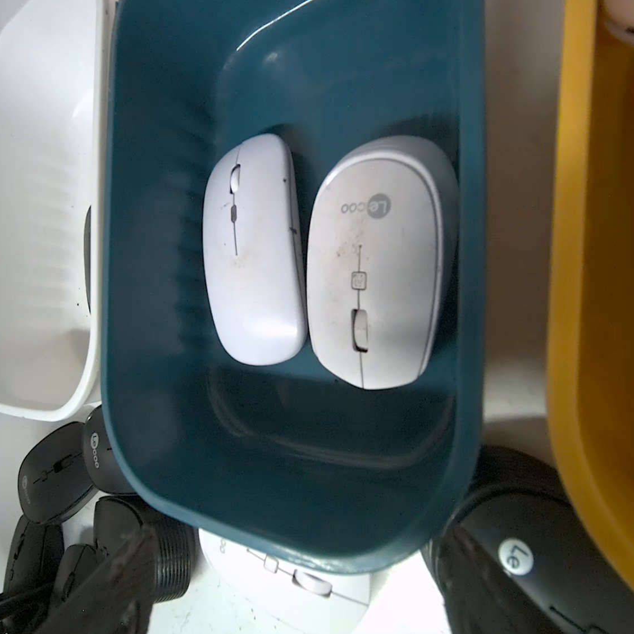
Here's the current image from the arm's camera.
Which image half, right or left, should the arm drop a lid in so it shares a side with the part of the yellow bin located at <630, 376>?
Right.
If you spun the picture half a turn, which of the white mouse located at <252, 252> or the black mouse located at <53, 479> would sit lower in the frame?
The white mouse.
Would pulling the black mouse located at <53, 479> to the right bring it closer to the centre of the photo?
Yes.
From the camera's view, which side of the white mouse located at <252, 252> should you push, left or right, to slide it toward the black mouse located at <53, 479>?
Right.
Suppose a depth sensor's output is colored so far things are bright and near things are dark. Which of the black mouse located at <53, 479> or the white mouse located at <252, 252> shows up brighter?
The black mouse.
